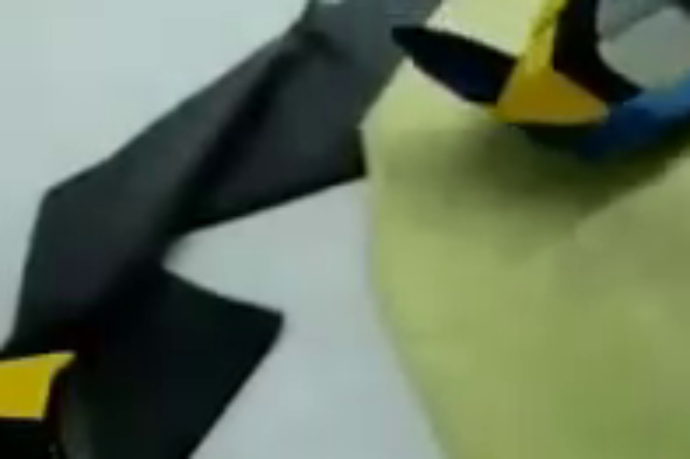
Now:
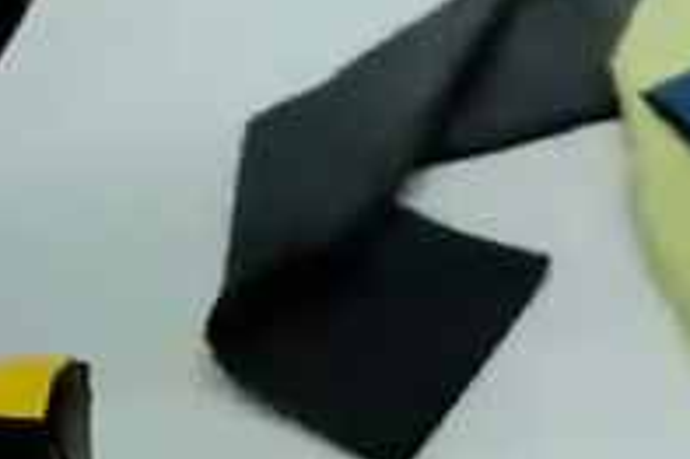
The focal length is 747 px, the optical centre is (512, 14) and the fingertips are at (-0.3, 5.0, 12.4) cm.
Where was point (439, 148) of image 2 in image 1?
[203, 213]
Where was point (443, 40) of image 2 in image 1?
[215, 108]
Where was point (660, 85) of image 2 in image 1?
[405, 143]
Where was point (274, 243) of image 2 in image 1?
[48, 306]
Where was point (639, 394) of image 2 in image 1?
[358, 440]
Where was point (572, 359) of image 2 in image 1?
[302, 409]
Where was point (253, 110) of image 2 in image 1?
[54, 181]
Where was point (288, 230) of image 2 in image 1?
[60, 294]
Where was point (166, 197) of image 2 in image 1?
out of view
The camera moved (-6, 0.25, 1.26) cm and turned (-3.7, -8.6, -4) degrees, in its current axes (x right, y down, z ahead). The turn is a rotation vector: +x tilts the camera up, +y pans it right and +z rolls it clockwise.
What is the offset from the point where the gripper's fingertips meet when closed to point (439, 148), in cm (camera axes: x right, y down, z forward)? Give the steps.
Match in image 1: (203, 213)
Lens distortion: too large to triangulate
Depth by eye ≈ 28.9 cm
Right of the camera = (x - centre x) × depth / focal length = (439 - 512) × 28.9 / 747 = -2.8 cm
Down from the camera = (y - centre y) × depth / focal length = (148 - 14) × 28.9 / 747 = 5.2 cm
From the fingertips = (right, down, depth) - fingertips = (-2.8, 5.2, 28.9) - (-0.3, 5.0, 12.4) = (-2.5, 0.2, 16.5) cm
If I closed now, would that point be between the fingertips? no
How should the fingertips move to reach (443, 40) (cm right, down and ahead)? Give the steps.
Match in image 1: (215, 108)
Lens distortion: too large to triangulate
Depth by eye ≈ 33.5 cm
Right of the camera = (x - centre x) × depth / focal length = (443 - 512) × 33.5 / 747 = -3.1 cm
Down from the camera = (y - centre y) × depth / focal length = (40 - 14) × 33.5 / 747 = 1.2 cm
From the fingertips = (right, down, depth) - fingertips = (-3.1, 1.2, 33.5) - (-0.3, 5.0, 12.4) = (-2.8, -3.8, 21.1) cm
If I closed now, would that point be between the fingertips? no
